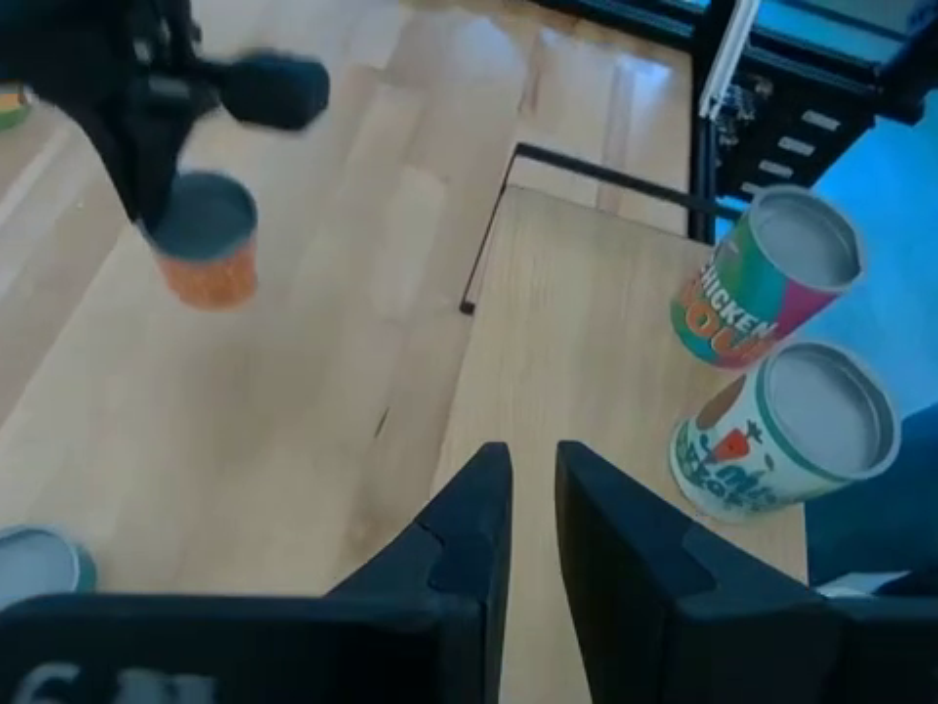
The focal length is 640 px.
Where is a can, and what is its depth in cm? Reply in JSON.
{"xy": [784, 264], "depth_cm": 30.8}
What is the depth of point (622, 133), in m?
0.668
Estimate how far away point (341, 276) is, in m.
0.517
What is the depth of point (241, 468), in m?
0.430
